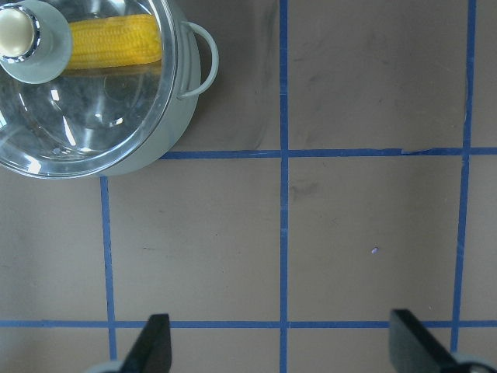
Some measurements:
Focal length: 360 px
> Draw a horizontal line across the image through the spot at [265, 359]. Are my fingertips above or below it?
above
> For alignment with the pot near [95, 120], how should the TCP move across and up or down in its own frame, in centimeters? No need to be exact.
20 centimetres left, 11 centimetres up
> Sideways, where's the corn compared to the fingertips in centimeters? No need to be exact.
14 centimetres left
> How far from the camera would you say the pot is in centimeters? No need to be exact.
43 centimetres
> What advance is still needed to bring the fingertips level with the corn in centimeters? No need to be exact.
23 centimetres
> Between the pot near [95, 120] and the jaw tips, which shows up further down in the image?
the jaw tips
